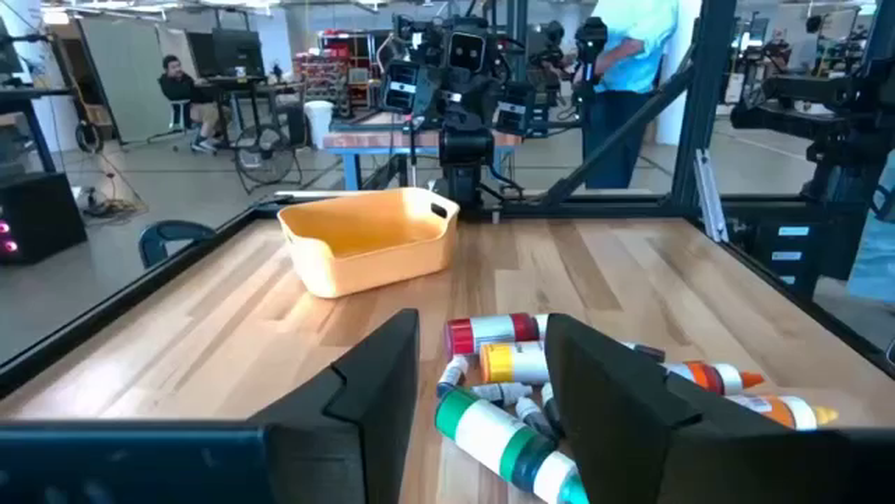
Operator: Could you tell me the width of the orange bin? Reply in plain English.
Robot: The real-world width of the orange bin is close to 19.4 cm.
Operator: Tell me the distance from the viewpoint to the yellow cap at <495, 354>. Reply in plain English.
Robot: The estimated depth of the yellow cap at <495, 354> from the camera is 35.2 cm.
Operator: What's the range from the camera to the white label at <788, 231>? Reply in plain English.
Robot: The distance between the lens and the white label at <788, 231> is 72.7 cm.
Operator: From this vantage point, how far off is the orange bin? Reply in plain English.
Robot: The depth of the orange bin is 64.3 cm.
